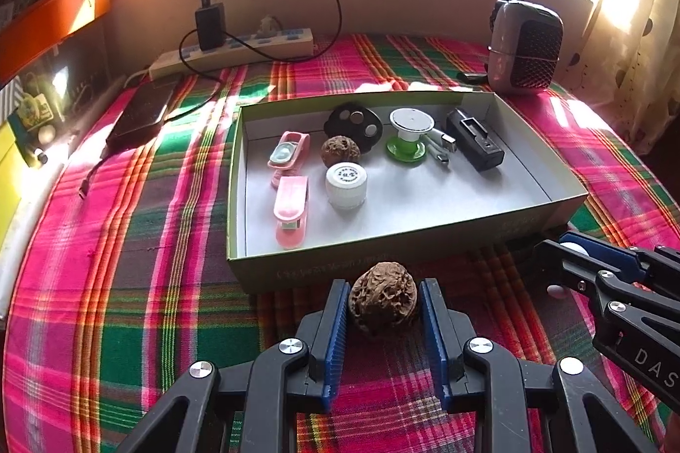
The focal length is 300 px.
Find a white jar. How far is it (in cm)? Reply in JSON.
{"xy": [347, 185], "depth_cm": 18.6}
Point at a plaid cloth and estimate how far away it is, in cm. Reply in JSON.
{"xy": [138, 270], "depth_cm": 14.6}
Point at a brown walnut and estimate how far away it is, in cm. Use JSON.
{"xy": [382, 298], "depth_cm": 10.1}
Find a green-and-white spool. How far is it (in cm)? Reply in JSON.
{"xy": [408, 135], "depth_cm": 22.1}
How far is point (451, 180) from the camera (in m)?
0.23
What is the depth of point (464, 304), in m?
0.16
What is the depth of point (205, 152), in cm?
22.3
